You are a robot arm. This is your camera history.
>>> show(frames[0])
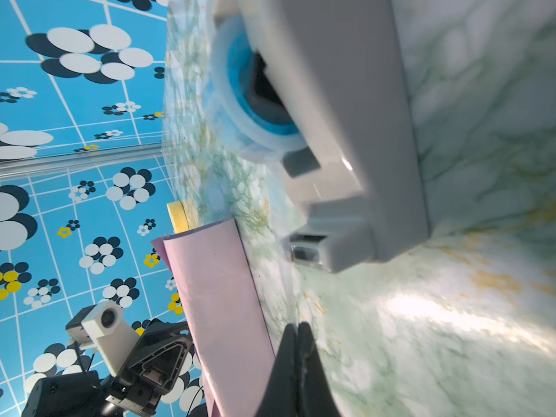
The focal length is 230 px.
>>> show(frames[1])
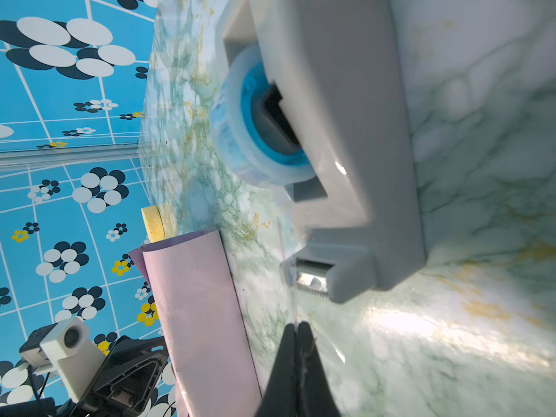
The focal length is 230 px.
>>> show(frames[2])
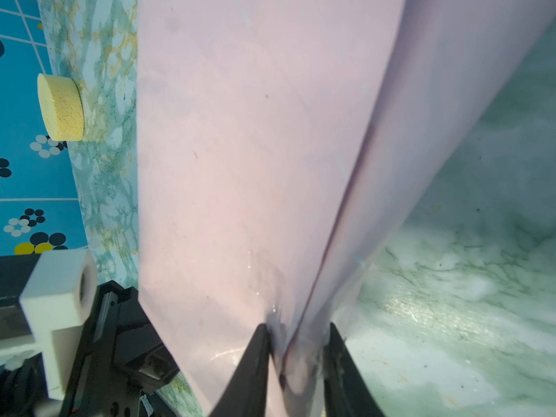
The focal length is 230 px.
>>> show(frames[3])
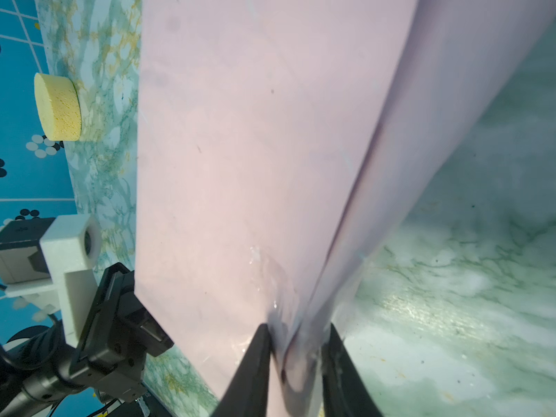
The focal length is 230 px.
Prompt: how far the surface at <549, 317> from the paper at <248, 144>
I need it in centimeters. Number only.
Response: 14.5

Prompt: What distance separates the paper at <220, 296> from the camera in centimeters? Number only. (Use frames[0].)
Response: 27.8

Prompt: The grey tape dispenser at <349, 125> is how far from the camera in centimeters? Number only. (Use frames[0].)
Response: 7.1

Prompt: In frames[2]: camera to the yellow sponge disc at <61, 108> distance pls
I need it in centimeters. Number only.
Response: 39.6

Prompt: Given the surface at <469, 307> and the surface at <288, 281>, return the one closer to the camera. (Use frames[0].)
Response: surface at <469, 307>

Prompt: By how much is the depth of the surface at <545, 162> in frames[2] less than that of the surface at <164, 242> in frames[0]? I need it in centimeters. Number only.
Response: 18.2

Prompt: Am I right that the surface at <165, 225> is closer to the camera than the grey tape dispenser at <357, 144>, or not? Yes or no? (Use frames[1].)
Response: no

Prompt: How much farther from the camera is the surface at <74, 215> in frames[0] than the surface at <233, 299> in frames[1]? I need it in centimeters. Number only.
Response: 50.1

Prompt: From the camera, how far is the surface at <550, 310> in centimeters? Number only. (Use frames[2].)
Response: 9.3

